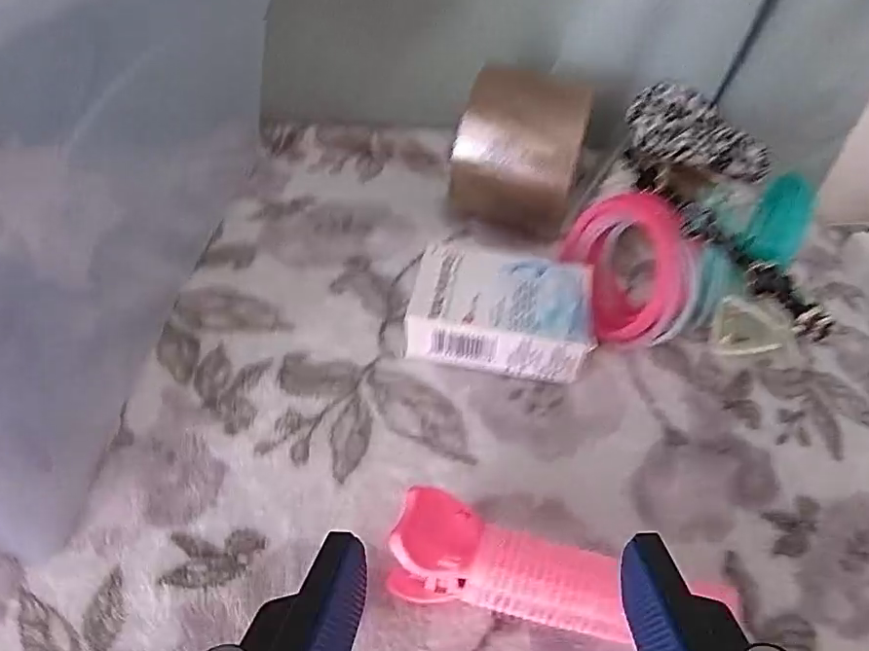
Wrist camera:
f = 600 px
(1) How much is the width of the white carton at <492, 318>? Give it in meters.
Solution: Approximately 0.078 m.
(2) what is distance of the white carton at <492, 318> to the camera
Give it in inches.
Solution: Approximately 9.7 in.
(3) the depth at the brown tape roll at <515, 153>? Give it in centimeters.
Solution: Approximately 28.0 cm.
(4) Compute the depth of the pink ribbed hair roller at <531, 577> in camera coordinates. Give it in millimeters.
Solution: Approximately 166 mm.
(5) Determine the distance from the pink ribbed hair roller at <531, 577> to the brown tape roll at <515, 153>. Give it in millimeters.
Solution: Approximately 206 mm.
